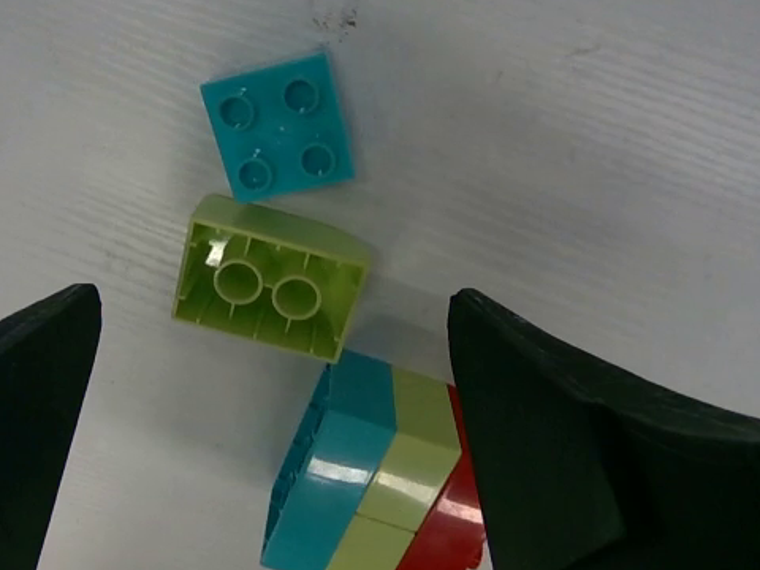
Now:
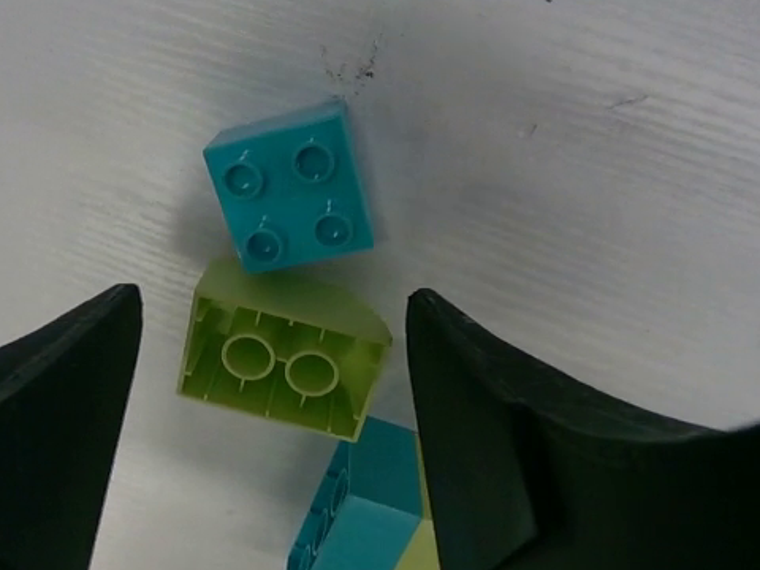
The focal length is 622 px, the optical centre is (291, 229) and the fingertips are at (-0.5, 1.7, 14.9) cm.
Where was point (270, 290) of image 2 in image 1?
[259, 216]
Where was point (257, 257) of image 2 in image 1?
[248, 185]
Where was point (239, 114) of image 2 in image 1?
[232, 59]
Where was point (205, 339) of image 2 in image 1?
[199, 266]
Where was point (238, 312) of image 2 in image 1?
[230, 239]
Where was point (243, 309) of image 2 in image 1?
[234, 235]
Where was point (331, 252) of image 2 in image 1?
[316, 181]
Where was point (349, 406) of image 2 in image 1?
[330, 328]
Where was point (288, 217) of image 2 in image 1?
[277, 148]
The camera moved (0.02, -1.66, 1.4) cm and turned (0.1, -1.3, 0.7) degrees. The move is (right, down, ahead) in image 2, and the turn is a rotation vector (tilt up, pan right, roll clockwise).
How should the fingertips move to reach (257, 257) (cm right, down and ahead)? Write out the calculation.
Match in image 1: (248, 185)
Lens distortion: small
Without the rotation = (248, 185) rotated by (-0.1, 1.3, -0.7) degrees = (262, 187)
Parallax in y = 187 - 257 = -70 px
Pixels from centre = 187 - 229 = -42 px
Depth = (focal length * move down - pixels from centre * move ahead) / parallax = (622 * (-1.66) - (-42) * 1.4) / (-70) = (-1032.52 - (-58.8)) / (-70) = -973.72 / (-70) = 13.9 cm
Right of the camera = (x - centre x) * depth / focal length = (257 - 291) * 13.9 / 622 = -0.8 cm
Down from the camera = (y - centre y) * depth / focal length = (257 - 229) * 13.9 / 622 = 0.6 cm
Offset = (right, down, depth) - fingertips = (-0.8, 0.6, 13.9) - (-0.5, 1.7, 14.9) = (-0.3, -1.1, -1.0) cm
Between the fingers? maybe
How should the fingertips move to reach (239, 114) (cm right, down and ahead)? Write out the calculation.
Match in image 1: (232, 59)
Lens distortion: small
Without the rotation = (232, 59) rotated by (-0.1, 1.3, -0.7) degrees = (244, 61)
Parallax in y = 61 - 114 = -53 px
Pixels from centre = 61 - 229 = -168 px
Depth = (focal length * move down - pixels from centre * move ahead) / parallax = (622 * (-1.66) - (-168) * 1.4) / (-53) = (-1032.52 - (-235.2)) / (-53) = -797.32 / (-53) = 15.0 cm
Right of the camera = (x - centre x) * depth / focal length = (239 - 291) * 15.0 / 622 = -1.3 cm
Down from the camera = (y - centre y) * depth / focal length = (114 - 229) * 15.0 / 622 = -2.8 cm
Offset = (right, down, depth) - fingertips = (-1.3, -2.8, 15.0) - (-0.5, 1.7, 14.9) = (-0.8, -4.5, 0.1) cm
Between the fingers? no
